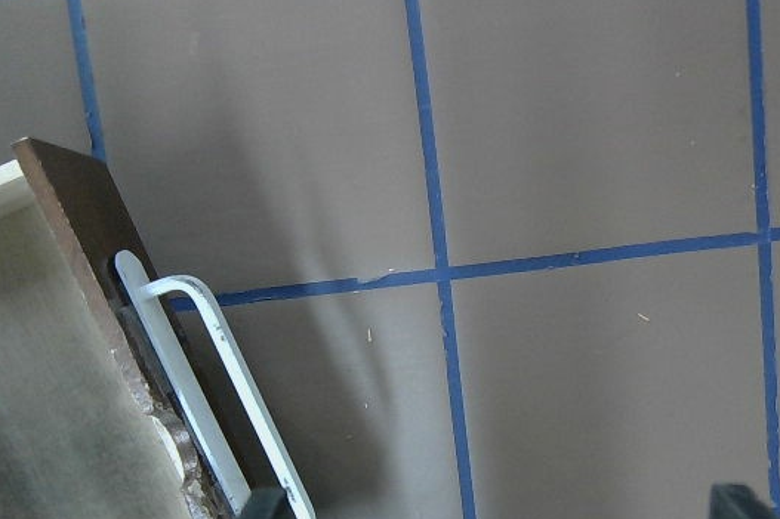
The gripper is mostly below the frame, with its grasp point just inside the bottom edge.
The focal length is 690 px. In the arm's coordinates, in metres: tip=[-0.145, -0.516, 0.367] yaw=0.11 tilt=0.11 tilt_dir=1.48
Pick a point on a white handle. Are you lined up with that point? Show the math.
White handle: pixel (142, 292)
Where the gripper would land: (465, 338)
Error right in the picture ~ -0.166 m
Error up in the picture ~ 0.043 m
Picture right, in the arm's axes = (cos(yaw), sin(yaw)) = (cos(0.11), sin(0.11)) = (0.994, 0.110)
Picture up, in the arm's axes = (-sin(yaw), cos(yaw)) = (-0.110, 0.994)
Move = error right * picture right + error up * picture up = -0.166 * (0.994, 0.110) + 0.043 * (-0.110, 0.994) = (-0.170, 0.024) m
New position = tip + move = (-0.145, -0.516) + (-0.170, 0.024) = (-0.315, -0.492) m
Length of the move = sqrt((-0.170)**2 + 0.024**2) = 0.172 m
Lined up (within 0.02 m)? 0.172 >= 0.02, so no
